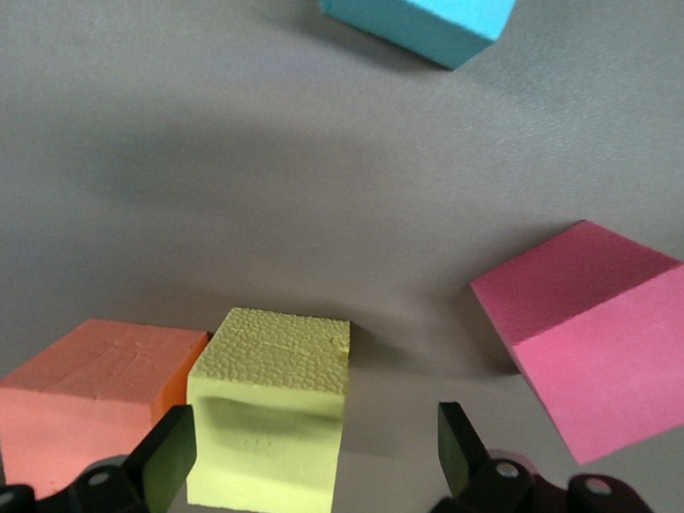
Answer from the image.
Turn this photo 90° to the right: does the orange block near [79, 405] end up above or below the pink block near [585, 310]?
above
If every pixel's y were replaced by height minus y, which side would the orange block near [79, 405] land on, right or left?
left
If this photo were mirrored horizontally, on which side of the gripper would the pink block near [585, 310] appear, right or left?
left
